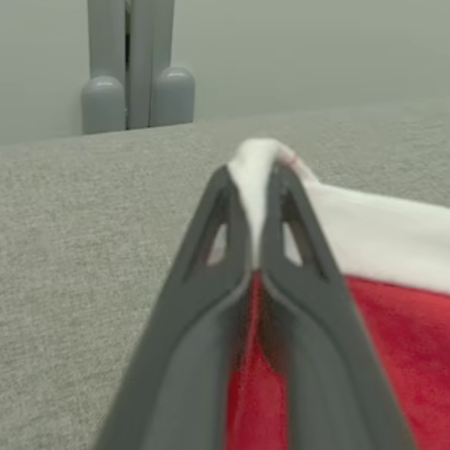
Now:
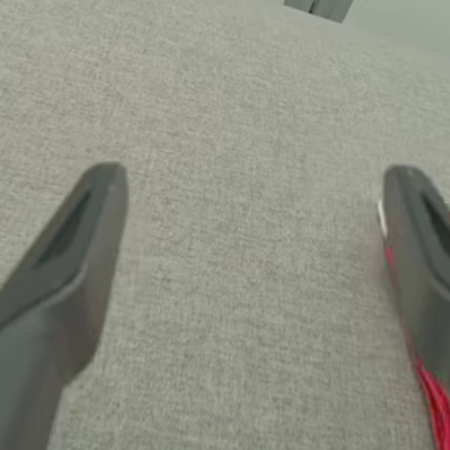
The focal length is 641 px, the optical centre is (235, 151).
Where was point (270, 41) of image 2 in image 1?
[56, 283]
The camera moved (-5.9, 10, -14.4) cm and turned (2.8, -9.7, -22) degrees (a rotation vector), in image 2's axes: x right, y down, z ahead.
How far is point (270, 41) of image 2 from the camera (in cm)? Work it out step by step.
Same point in image 1: (56, 283)
Lens distortion: small
With the camera's turn undone = (56, 283) rotated by (-2.8, 9.7, 22) degrees = (125, 255)
Disparity in y = 255 - 41 = 214 px
Pixels from centre = 255 - 151 = 104 px
Depth = (focal length * move down - pixels from centre * move ahead) / disparity = (641 * 10 - 104 * (-14.4)) / 214 = (6410 - (-1497.6)) / 214 = 7907.6 / 214 = 37.0 cm
